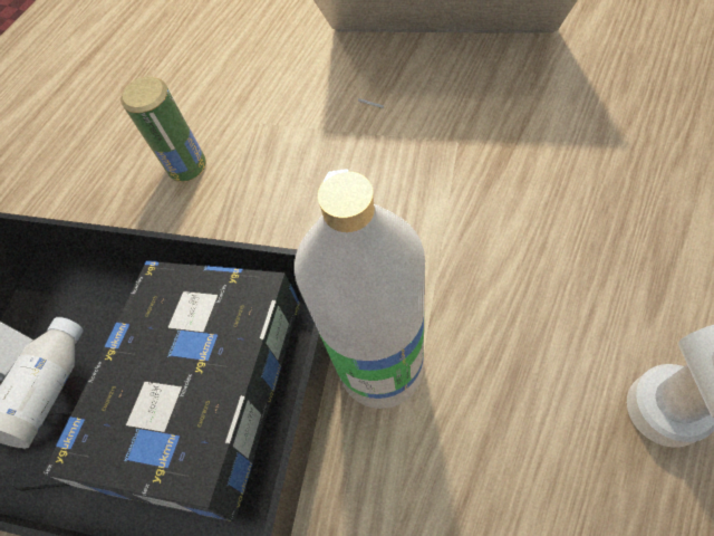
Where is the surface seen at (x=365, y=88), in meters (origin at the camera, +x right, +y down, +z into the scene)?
(0.011, -0.246, 0.758)

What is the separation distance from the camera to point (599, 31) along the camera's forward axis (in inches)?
30.01

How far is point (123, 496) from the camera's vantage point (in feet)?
1.622

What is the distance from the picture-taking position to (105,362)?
528mm

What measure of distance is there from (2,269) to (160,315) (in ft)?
0.777

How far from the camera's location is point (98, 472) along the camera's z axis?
0.467 metres

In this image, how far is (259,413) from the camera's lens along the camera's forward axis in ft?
1.694

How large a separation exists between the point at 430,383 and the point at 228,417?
20.5 centimetres

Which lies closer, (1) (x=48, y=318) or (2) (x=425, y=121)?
(1) (x=48, y=318)

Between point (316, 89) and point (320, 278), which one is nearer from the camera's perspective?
point (320, 278)

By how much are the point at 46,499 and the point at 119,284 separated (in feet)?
0.774

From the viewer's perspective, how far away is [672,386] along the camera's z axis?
1.533 feet

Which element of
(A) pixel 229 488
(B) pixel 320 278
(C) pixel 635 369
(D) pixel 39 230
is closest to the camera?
(B) pixel 320 278

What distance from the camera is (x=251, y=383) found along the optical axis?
495mm

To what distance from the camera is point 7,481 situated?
557 millimetres

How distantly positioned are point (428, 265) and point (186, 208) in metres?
0.313

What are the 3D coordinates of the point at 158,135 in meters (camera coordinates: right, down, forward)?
(-0.227, -0.152, 0.633)
